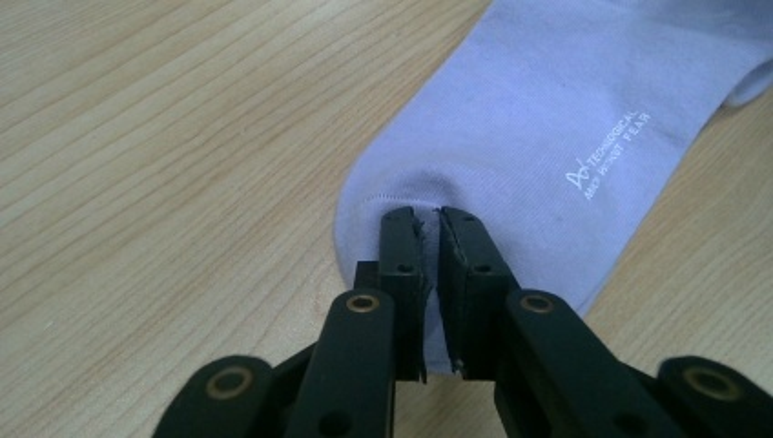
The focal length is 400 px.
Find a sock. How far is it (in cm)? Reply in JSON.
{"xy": [540, 137], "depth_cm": 11.5}
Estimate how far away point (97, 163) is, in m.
0.13
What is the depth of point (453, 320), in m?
0.08
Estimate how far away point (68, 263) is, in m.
0.12
